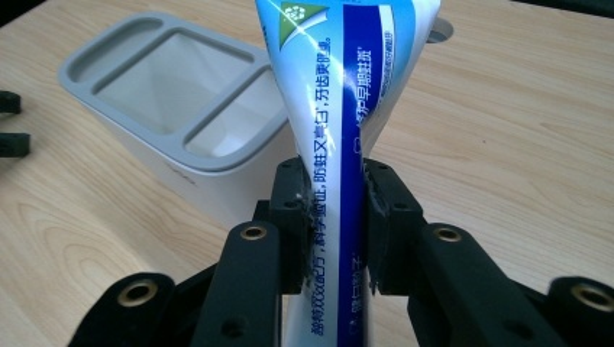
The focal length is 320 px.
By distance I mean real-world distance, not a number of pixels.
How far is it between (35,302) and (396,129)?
0.309 meters

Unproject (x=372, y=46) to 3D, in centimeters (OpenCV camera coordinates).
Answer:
(1.7, -3.2, 8.0)

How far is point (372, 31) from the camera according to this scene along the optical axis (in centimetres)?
7.9

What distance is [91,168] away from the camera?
0.958 feet

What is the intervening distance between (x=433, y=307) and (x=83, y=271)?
26.6 cm

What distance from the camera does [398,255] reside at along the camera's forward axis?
7.5 centimetres

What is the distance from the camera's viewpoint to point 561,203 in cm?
22.3

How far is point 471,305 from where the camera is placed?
0.051m

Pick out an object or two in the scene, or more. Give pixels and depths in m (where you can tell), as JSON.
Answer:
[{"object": "tube", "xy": [348, 93], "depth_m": 0.081}, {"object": "container", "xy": [174, 109]}]

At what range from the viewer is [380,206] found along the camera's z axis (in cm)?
8.0

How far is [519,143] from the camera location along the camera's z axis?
25.3cm

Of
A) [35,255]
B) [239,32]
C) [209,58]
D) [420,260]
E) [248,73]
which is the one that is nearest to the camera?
[420,260]

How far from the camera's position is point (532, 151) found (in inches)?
9.78

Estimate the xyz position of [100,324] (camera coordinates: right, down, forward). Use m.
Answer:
(-0.033, 0.025, 0.051)

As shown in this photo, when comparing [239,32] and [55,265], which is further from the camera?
[239,32]

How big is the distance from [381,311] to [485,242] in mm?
87

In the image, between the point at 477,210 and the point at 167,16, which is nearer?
the point at 167,16

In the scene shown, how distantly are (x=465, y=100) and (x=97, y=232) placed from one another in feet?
1.099
